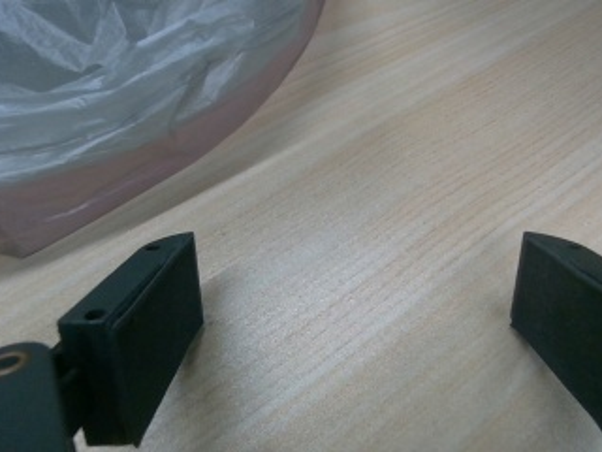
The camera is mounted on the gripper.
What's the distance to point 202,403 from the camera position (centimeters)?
9.6 centimeters
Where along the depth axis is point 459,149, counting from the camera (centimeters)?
12.9 centimeters
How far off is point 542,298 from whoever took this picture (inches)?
3.1 inches
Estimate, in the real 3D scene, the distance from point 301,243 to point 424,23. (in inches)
4.3 inches
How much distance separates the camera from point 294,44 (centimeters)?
14.9 centimeters
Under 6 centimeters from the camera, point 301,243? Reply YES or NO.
NO
